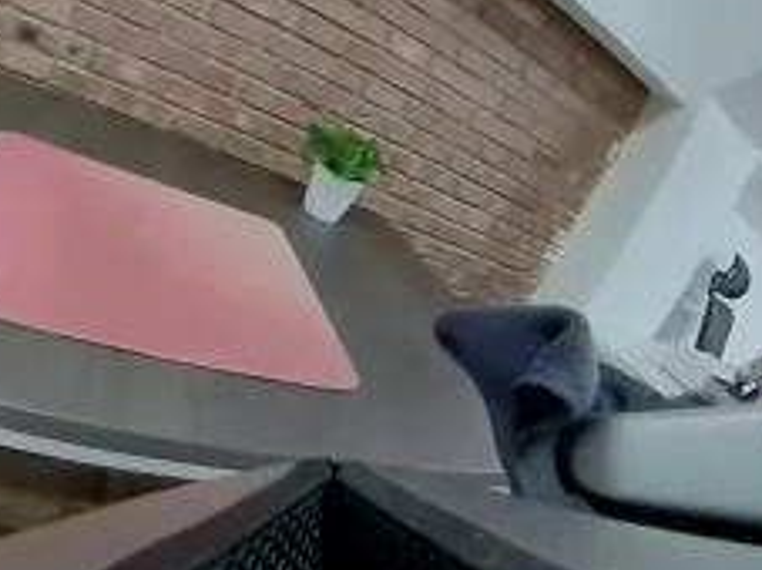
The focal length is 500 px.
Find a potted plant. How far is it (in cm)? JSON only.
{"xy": [347, 159], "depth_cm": 96.0}
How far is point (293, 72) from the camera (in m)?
1.045
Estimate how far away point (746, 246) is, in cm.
173.0
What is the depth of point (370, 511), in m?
0.090
